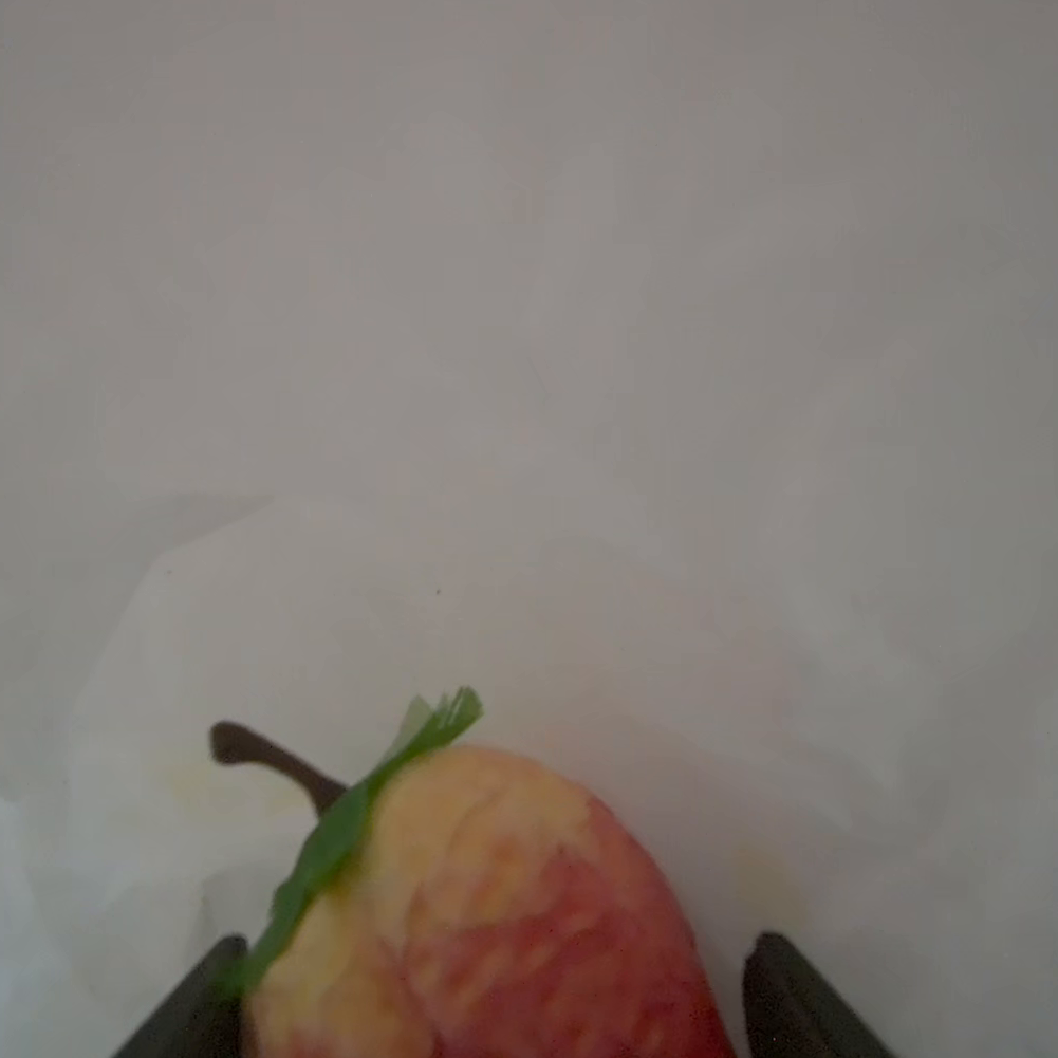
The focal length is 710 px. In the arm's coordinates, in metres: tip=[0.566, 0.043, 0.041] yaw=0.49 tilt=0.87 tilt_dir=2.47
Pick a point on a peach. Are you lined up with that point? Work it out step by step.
Peach: pixel (484, 1008)
Where the gripper would land if lowered vertically: (491, 975)
Error right in the picture: about 0.009 m
Error up in the picture: about 0.001 m
Picture right, in the arm's axes = (cos(yaw), sin(yaw)) = (cos(0.49), sin(0.49)) = (0.882, 0.471)
Picture up, in the arm's axes = (-sin(yaw), cos(yaw)) = (-0.471, 0.882)
Move = error right * picture right + error up * picture up = 0.009 * (0.882, 0.471) + 0.001 * (-0.471, 0.882) = (0.007, 0.005) m
Goal = tip + move = (0.566, 0.043) + (0.007, 0.005) = (0.573, 0.048) m
Length of the move = sqrt(0.007^2 + 0.005^2) = 0.009 m
Lined up (within 0.02 m)? 0.009 < 0.02, so yes
